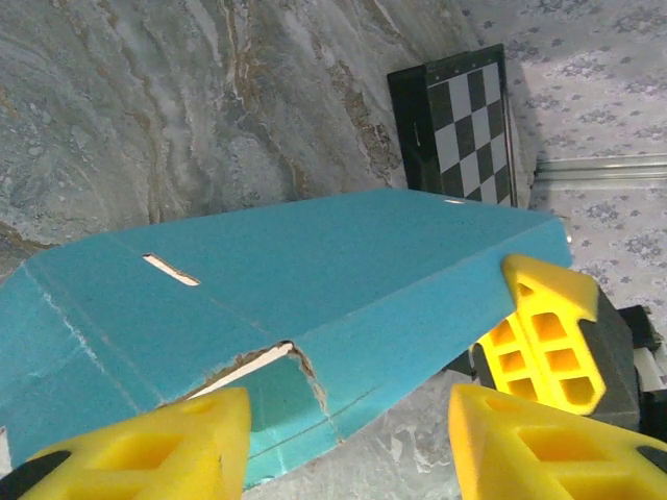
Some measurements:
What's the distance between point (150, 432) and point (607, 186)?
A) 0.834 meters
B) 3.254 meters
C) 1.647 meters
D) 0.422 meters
A) 0.834 meters
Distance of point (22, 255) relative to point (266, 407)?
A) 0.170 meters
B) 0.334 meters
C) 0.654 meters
A) 0.170 meters
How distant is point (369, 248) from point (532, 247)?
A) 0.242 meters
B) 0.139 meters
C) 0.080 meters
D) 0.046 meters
C) 0.080 meters
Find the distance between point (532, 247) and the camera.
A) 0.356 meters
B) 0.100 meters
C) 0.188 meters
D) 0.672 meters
C) 0.188 meters
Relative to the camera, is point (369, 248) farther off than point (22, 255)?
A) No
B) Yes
A) No
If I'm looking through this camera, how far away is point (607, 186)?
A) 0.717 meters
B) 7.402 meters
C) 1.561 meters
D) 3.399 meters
A) 0.717 meters
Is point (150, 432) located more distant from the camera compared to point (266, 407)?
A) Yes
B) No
B) No
